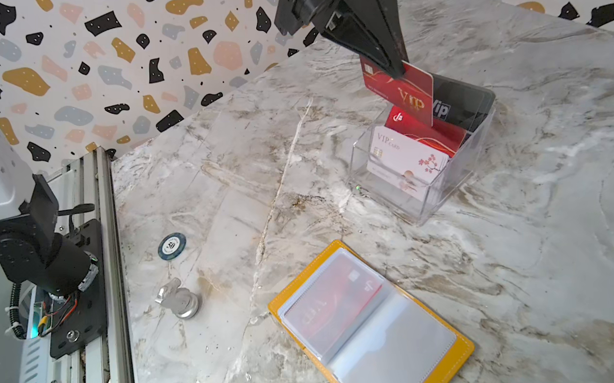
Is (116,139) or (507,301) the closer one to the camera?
(507,301)

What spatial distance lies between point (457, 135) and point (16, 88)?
682 millimetres

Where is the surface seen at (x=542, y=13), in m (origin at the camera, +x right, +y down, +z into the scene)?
(0.343, -0.242, 0.542)

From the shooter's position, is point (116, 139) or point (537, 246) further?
point (116, 139)

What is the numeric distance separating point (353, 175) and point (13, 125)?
60.7 cm

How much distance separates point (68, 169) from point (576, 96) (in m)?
0.813

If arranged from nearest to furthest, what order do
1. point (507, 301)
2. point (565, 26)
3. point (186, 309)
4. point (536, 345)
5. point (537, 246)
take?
point (536, 345)
point (507, 301)
point (537, 246)
point (186, 309)
point (565, 26)

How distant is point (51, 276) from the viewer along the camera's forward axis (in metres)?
0.358

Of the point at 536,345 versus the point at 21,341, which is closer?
the point at 536,345

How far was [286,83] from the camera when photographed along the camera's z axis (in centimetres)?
60.5

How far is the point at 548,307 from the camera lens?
0.920ft

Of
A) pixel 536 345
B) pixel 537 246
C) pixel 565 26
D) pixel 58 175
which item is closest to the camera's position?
pixel 536 345

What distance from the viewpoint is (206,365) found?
0.305 meters

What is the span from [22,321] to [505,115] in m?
0.665

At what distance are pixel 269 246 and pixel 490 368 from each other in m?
0.235

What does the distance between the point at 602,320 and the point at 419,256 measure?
138 millimetres

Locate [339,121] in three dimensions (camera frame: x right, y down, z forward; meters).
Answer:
(0.045, -0.095, 0.499)

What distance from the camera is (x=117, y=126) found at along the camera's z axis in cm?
63.8

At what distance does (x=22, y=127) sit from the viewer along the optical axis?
1.835ft

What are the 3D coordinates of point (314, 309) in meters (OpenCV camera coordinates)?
(0.005, 0.107, 0.307)

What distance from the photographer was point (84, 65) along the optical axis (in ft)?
1.849

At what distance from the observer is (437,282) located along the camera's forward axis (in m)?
0.312

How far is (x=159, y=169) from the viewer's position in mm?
536
